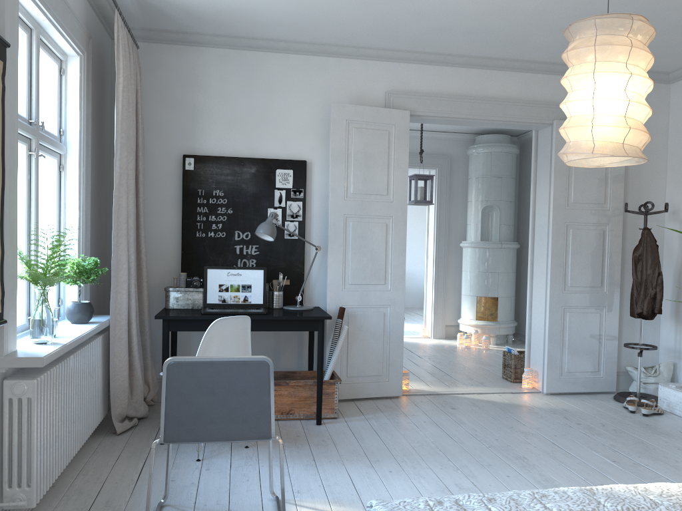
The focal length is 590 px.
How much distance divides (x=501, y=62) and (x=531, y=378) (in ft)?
8.97

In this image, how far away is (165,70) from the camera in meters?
4.51

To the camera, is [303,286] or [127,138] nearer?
[127,138]

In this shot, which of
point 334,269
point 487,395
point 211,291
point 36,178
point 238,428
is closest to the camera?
point 238,428

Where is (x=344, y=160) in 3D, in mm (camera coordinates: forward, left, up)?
(4615, -29, 826)

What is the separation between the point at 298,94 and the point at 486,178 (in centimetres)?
370

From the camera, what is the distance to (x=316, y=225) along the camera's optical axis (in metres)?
4.75

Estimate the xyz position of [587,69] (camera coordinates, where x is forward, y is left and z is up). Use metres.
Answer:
(2.22, -0.92, 0.74)

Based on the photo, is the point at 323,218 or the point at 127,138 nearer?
the point at 127,138

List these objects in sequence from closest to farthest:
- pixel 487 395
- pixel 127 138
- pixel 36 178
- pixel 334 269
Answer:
1. pixel 36 178
2. pixel 127 138
3. pixel 334 269
4. pixel 487 395

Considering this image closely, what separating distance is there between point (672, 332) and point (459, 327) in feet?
10.3

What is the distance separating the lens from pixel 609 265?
16.8 feet

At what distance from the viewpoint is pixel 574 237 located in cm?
505

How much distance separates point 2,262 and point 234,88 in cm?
267

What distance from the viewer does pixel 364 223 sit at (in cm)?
469

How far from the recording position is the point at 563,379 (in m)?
5.09

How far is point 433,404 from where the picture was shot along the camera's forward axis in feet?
15.3

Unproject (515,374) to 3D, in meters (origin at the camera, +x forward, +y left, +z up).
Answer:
(5.54, -1.63, -1.01)

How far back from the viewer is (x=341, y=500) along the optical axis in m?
2.87

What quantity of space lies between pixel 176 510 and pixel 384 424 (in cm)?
176

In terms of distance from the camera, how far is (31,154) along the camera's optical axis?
304 centimetres

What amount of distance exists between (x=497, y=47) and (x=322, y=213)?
6.21 feet
